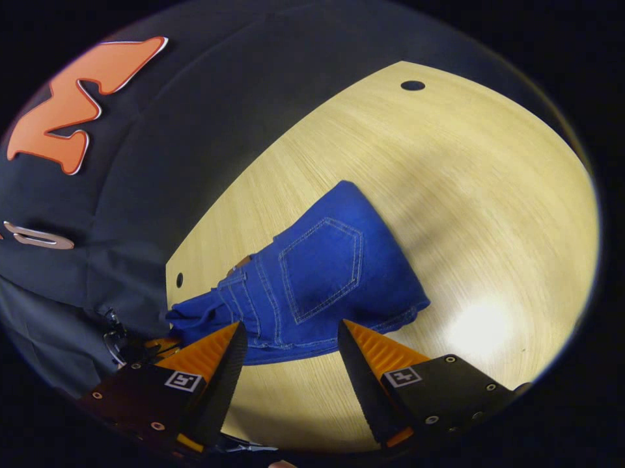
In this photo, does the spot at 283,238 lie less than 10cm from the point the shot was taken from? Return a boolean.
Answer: False
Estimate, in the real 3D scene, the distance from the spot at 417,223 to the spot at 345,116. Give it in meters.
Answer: 0.294m.
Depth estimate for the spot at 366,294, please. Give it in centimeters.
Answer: 19.2cm.
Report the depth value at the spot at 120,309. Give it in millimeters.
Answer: 557mm.
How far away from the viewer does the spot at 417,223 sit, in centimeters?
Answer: 23.0cm.
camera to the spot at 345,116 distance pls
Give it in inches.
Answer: 14.2in.
